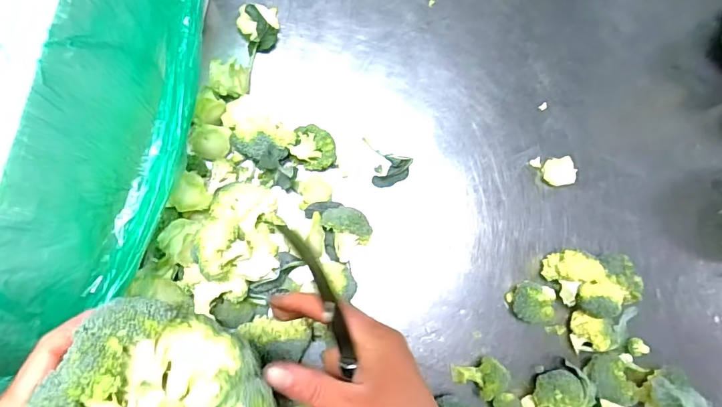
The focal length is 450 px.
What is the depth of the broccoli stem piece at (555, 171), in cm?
56.1
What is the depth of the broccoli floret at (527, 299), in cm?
52.5
